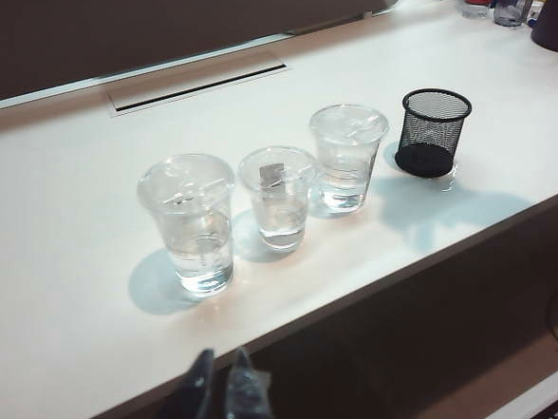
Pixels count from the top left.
Input: Camera view: the small cup at pixel (278, 174) left or right of the gripper?
Output: Right.
Input: What's the approach-axis offset to the small cup at pixel (278, 174) from the fingertips (cm)? No need to be exact. Spell it out.
Output: Thirty-eight centimetres.
